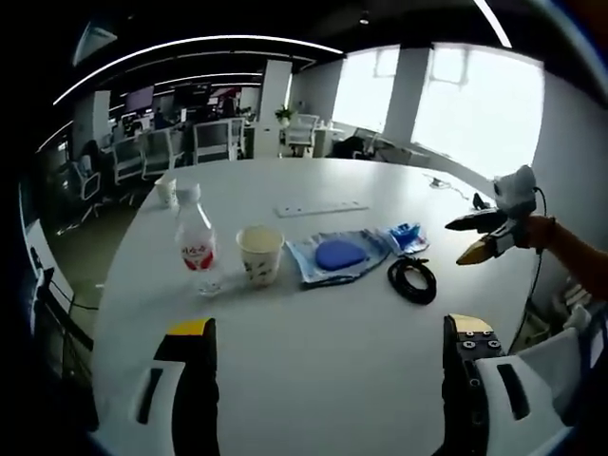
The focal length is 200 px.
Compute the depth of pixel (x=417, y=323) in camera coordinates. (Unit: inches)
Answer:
11 in
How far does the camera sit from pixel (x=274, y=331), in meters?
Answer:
0.25 m
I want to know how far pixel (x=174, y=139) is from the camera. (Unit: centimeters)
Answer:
155 cm
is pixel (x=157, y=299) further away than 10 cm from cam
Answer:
yes
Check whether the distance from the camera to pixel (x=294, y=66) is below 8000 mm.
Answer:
yes
